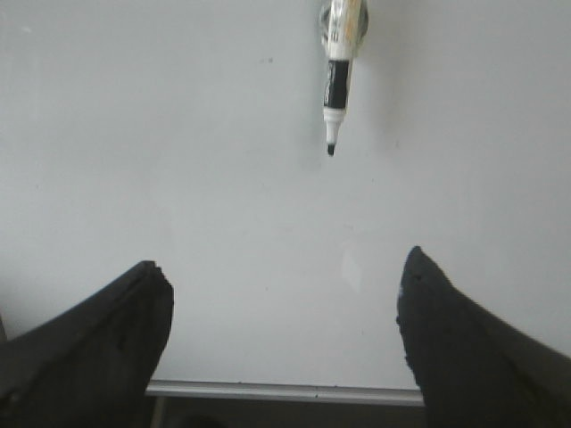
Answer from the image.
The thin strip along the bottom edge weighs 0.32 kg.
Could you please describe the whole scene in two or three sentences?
A smooth, pale grey-white panel fills most of the view, with a thin metallic strip along its lower edge. An uncapped marker with a black tip points downward near the top, in front of a rounded greyish object. Two dark gripper fingers reach in from the lower left and lower right.
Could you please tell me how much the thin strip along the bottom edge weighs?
0.32 kg
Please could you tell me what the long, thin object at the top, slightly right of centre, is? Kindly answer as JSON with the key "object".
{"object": "marker"}
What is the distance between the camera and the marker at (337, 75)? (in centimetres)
26.3 centimeters.
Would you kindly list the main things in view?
Marker, pale panel, metallic strip, rounded greyish object, two gripper fingers
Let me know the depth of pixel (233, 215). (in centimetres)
33.4 centimeters.
